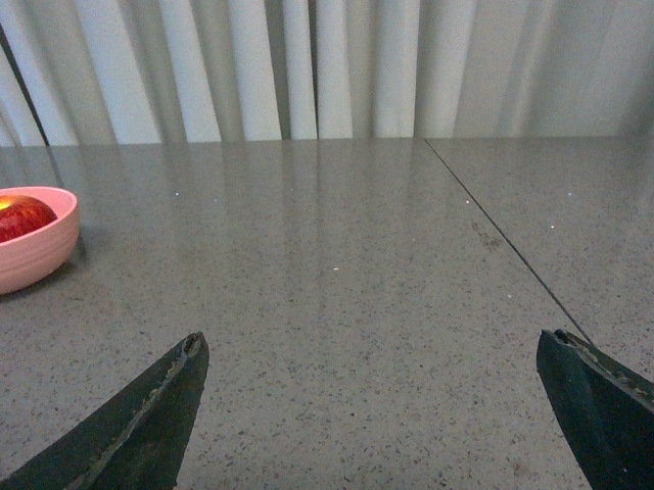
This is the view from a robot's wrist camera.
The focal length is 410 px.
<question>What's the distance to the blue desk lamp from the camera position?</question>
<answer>no blue desk lamp in view</answer>
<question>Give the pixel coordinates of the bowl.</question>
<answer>36,251</answer>
